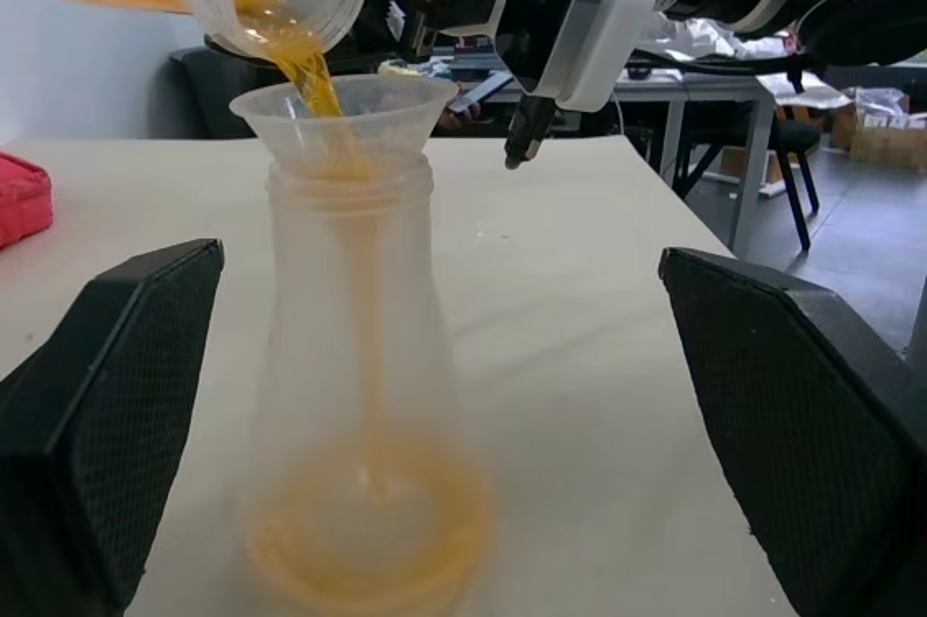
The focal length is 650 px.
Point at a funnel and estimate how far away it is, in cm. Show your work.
Location: (376, 122)
Opposite edges: (255, 132), (442, 109)
Span in pixels = sqrt((442 - 255)**2 + (132 - 109)**2) = 188 px
Actual span ~ 4.6 cm
Distance from the camera = focal length * actual span / span in pixels = 650 * 4.6 / 188 = 15.9 cm
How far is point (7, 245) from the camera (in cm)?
51.4
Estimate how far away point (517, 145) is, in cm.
23.5
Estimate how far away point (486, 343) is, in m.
0.346
